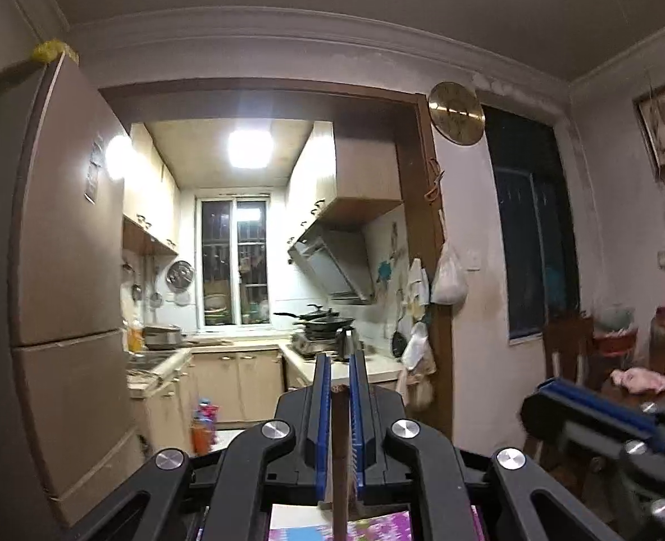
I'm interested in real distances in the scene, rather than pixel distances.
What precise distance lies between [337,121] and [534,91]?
1408 millimetres

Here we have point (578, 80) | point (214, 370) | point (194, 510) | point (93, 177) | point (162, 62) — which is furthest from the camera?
point (214, 370)

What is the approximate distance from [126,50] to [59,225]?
3.764 ft

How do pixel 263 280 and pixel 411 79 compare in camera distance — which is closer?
pixel 411 79

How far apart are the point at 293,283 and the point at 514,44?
2917 mm

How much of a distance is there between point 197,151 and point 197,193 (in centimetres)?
96.9

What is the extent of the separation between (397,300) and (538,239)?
945mm

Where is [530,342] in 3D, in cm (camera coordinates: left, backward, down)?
(-105.9, -160.8, 38.7)

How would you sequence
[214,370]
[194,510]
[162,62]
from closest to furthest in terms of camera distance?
[194,510] → [162,62] → [214,370]

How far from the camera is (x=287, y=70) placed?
1.394m

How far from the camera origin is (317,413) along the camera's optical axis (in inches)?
3.48

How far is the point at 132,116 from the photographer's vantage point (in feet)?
4.512

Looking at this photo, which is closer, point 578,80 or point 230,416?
point 578,80

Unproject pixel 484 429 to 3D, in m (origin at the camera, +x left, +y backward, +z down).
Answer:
(-0.754, -1.475, 0.791)

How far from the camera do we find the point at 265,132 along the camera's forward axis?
233.3 cm

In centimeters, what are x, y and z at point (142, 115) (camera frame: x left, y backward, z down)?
(93.1, -138.7, -75.9)

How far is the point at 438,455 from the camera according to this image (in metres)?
0.069

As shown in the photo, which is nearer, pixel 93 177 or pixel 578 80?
pixel 93 177

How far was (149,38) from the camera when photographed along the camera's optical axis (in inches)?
47.96

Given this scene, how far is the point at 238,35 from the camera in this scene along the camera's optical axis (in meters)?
1.340

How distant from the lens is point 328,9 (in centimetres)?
136.3

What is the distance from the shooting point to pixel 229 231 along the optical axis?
351.6 cm

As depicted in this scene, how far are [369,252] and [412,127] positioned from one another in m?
0.988
